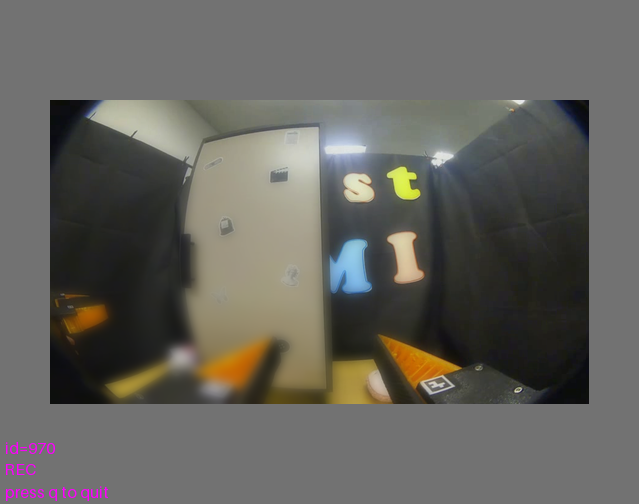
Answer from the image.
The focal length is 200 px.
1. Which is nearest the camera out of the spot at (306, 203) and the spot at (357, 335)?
spot at (306, 203)
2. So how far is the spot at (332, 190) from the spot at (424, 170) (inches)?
26.7
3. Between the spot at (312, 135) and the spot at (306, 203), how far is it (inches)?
8.9
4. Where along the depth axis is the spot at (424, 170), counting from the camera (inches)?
43.3
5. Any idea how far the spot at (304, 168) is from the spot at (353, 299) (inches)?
29.2
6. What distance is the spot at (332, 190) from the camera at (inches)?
43.7
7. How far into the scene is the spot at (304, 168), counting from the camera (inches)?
16.0
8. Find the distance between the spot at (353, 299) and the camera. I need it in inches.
36.8
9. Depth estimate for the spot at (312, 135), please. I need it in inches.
16.5
